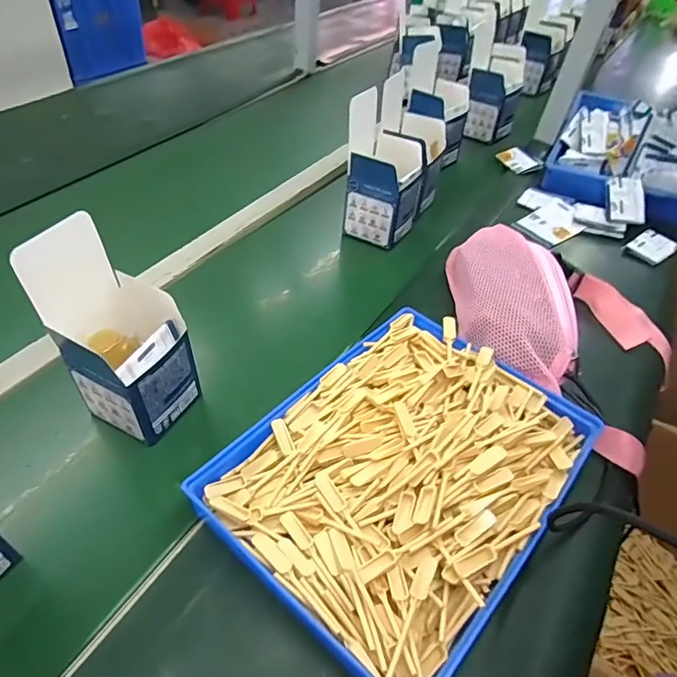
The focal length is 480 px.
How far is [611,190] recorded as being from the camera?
2.620 feet

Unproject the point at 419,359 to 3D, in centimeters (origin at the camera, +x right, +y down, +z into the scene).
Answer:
(8.3, 2.4, 50.3)

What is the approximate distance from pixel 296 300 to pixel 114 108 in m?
0.740

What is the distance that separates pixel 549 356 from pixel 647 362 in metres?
0.173

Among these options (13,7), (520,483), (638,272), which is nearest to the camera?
(520,483)

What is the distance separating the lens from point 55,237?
384 millimetres

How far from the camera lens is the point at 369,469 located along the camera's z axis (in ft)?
1.325

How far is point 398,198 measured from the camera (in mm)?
679

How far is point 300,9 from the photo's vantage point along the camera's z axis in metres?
1.132

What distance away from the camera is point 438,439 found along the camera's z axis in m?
0.416

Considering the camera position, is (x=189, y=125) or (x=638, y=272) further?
(x=189, y=125)

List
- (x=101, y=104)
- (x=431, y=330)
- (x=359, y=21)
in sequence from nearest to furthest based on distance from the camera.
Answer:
(x=431, y=330) → (x=101, y=104) → (x=359, y=21)

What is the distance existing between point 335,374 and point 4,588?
331mm

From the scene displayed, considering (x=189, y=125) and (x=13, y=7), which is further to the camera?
(x=13, y=7)

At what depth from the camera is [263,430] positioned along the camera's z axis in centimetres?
43.2

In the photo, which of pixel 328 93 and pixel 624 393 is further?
pixel 328 93

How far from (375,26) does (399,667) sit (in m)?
1.756

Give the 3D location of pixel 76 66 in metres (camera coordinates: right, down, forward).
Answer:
(-1.124, -1.154, 2.095)

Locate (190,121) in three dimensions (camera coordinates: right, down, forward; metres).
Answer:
(-0.340, -0.489, 1.119)

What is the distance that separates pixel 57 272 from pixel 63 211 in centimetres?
74.1

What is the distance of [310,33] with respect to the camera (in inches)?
45.68

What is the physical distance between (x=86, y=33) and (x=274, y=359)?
5.399ft

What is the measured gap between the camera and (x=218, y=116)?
1159 millimetres
